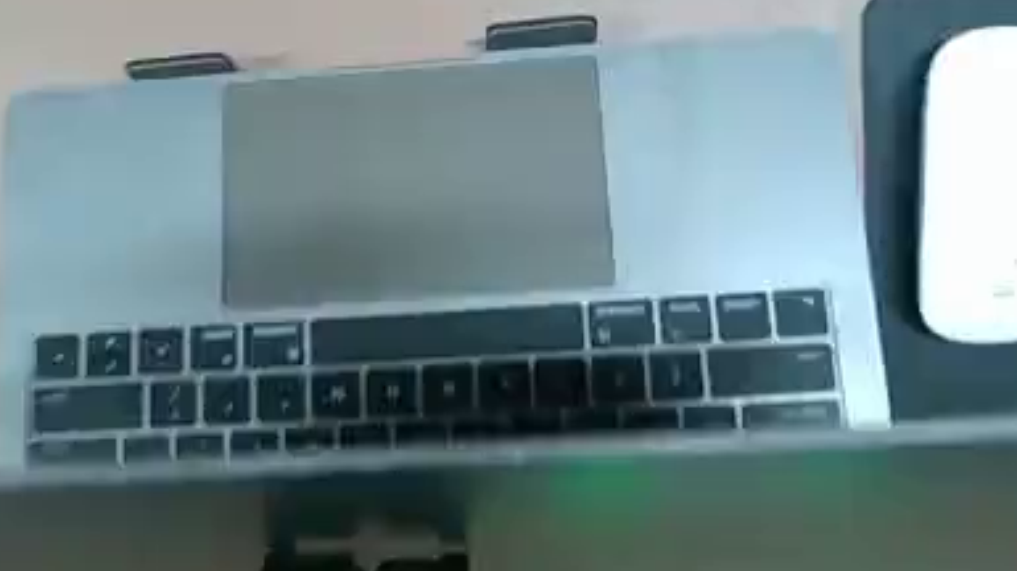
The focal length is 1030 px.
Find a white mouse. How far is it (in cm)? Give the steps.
Pixel: (1013, 114)
Edge pixels: (1010, 27), (1010, 342)
Apparent size = 342 - 27 = 315 px
Physical size ≈ 11.1 cm
Distance from the camera = focal length × physical size / apparent size = 1030 × 11.1 / 315 = 36.3 cm
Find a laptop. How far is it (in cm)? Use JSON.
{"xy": [519, 247], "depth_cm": 35.1}
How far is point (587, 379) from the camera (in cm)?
34.1
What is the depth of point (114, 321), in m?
0.36
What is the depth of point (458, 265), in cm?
35.2
